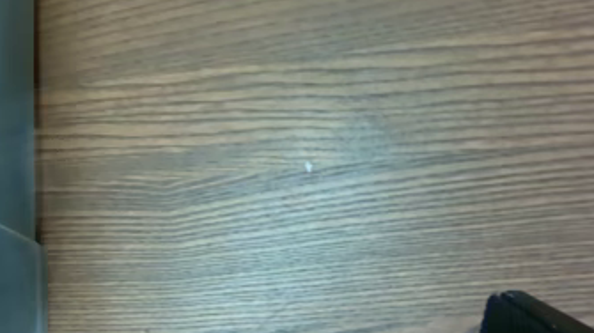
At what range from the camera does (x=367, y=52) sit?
1.220 feet

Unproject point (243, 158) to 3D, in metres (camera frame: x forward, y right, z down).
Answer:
(0.360, -0.034, -0.005)

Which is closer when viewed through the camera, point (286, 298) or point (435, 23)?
point (286, 298)

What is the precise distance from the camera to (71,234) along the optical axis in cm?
35.3

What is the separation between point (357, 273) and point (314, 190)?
0.174 ft

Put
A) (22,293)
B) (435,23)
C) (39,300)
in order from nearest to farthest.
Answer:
(22,293), (39,300), (435,23)

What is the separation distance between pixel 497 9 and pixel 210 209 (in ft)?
0.719

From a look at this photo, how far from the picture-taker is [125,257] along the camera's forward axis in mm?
349

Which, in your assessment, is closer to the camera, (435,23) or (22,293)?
(22,293)

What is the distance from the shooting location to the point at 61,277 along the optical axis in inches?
13.70

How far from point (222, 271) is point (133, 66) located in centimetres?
15.0

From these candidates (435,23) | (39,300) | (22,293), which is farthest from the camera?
(435,23)

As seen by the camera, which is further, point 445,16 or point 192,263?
point 445,16

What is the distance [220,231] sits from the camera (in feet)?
1.148

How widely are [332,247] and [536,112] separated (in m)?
0.143

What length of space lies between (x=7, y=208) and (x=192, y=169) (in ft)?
0.366

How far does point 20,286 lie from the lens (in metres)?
0.309

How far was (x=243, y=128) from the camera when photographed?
364 millimetres

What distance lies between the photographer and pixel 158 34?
0.384 meters

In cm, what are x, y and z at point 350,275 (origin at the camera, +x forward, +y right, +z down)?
(34.1, 2.8, 6.1)

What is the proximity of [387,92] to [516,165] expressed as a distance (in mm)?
83

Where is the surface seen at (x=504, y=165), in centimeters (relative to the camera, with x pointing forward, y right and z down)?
(35.1, 11.7, -0.2)

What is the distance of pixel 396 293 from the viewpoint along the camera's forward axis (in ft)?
1.107
